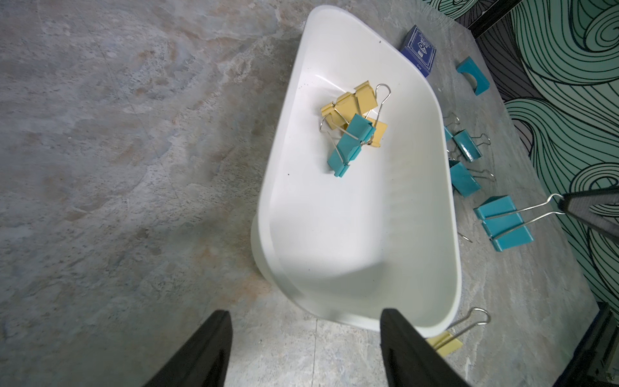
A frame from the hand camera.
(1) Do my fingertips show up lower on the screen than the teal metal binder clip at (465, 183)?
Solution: yes
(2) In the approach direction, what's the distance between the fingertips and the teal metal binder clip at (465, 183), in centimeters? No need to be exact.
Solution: 24 centimeters
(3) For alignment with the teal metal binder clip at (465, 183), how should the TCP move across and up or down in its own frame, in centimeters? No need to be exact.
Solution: 24 centimeters right, 4 centimeters down
